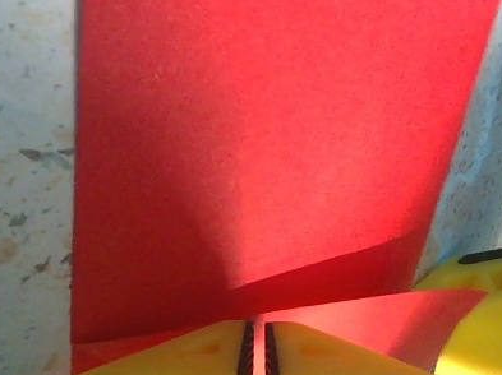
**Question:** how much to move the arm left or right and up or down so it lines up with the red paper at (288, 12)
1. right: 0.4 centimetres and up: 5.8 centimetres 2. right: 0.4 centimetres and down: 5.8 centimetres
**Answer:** 1. right: 0.4 centimetres and up: 5.8 centimetres

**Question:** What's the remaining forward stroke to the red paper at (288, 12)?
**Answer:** 1.7 centimetres

